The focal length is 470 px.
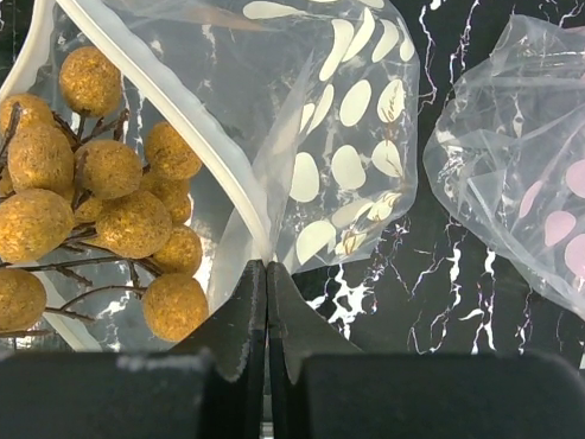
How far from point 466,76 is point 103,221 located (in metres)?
0.318

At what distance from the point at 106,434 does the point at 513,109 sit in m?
0.370

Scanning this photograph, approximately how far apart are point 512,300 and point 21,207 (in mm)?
421

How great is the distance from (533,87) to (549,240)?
0.110 m

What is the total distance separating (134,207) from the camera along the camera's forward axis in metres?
0.157

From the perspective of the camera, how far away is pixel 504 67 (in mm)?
355

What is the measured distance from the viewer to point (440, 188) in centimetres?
33.5

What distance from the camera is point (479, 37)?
37.4cm

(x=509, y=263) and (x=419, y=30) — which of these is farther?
(x=509, y=263)

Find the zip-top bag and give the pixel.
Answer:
(332, 99)

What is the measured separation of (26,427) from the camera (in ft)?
0.099

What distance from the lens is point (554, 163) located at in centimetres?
30.6

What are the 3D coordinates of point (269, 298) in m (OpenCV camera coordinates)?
(-0.005, 0.019, 0.111)

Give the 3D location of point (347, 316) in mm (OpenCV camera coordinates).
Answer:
(47, 83, 406)

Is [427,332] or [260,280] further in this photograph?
[427,332]

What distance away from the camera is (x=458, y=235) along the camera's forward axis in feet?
1.342

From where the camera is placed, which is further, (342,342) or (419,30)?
(419,30)

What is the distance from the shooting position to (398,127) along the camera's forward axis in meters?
0.362
